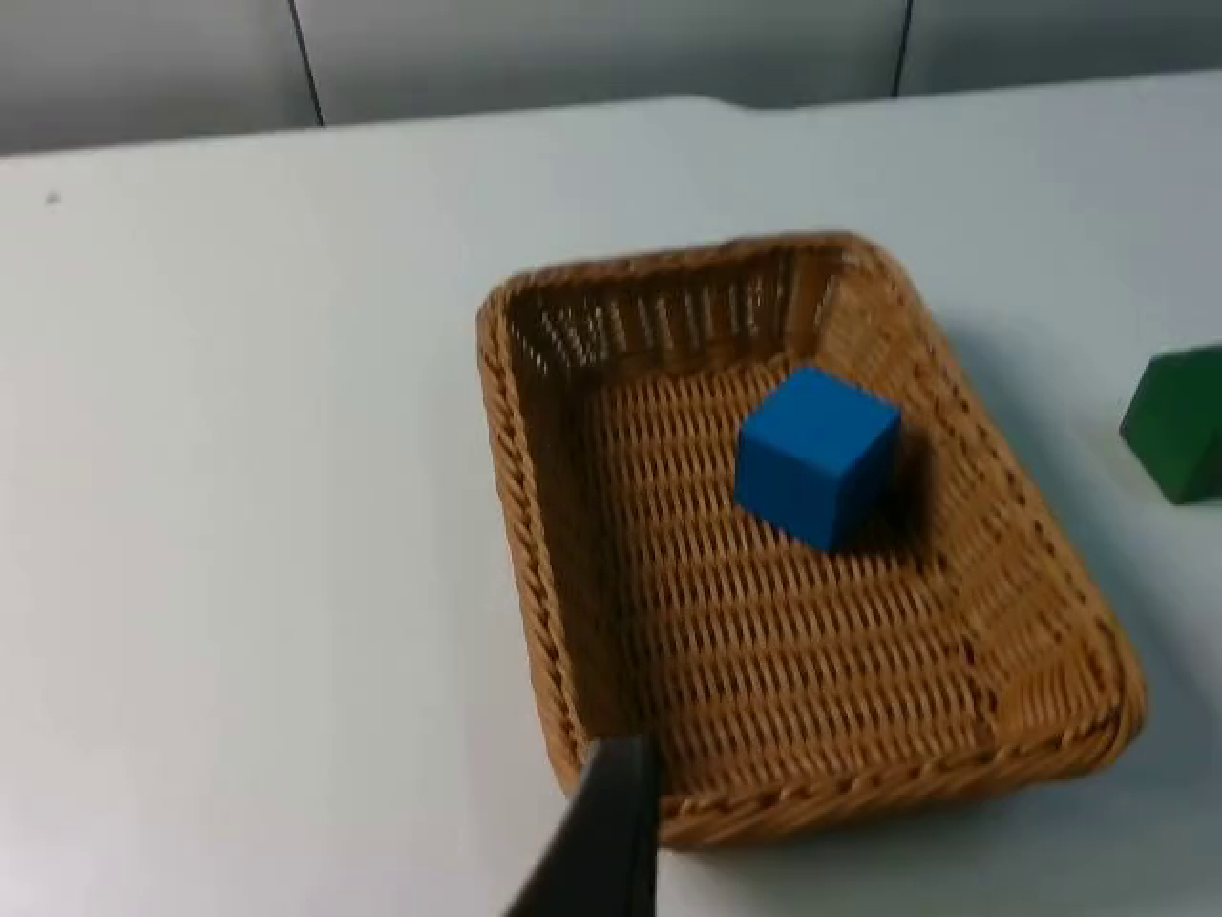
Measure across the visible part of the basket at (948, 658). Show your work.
Actual size ≈ 19.7 cm
Edge pixels: (516, 582), (1027, 480)
Apparent size = √((1027 - 516)² + (582 - 480)²) = 521 px
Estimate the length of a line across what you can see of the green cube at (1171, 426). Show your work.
Actual size ≈ 6.5 cm
Edge pixels: (1171, 354), (1171, 501)
Apparent size = 501 - 354 = 147 px
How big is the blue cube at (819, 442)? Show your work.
Actual size ≈ 6.6 cm
Edge pixels: (778, 526), (848, 386)
Apparent size = √((848 - 778)² + (526 - 386)²) = 157 px
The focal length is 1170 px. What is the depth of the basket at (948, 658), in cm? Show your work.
Depth = focal length × actual size / apparent size = 1170 × 19.7 / 521 = 44.2 cm
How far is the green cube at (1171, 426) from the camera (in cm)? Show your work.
Depth = focal length × actual size / apparent size = 1170 × 6.5 / 147 = 51.7 cm
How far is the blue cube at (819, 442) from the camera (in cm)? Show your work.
Depth = focal length × actual size / apparent size = 1170 × 6.6 / 157 = 49.2 cm
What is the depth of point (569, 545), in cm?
47.5
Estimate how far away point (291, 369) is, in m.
0.607
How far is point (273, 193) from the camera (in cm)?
72.0
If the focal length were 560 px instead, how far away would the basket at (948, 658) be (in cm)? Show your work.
Depth = focal length × actual size / apparent size = 560 × 19.7 / 521 = 21.2 cm
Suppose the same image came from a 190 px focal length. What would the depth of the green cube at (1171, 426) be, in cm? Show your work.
Depth = focal length × actual size / apparent size = 190 × 6.5 / 147 = 8.4 cm
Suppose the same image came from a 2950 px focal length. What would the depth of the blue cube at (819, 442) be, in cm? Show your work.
Depth = focal length × actual size / apparent size = 2950 × 6.6 / 157 = 124.0 cm
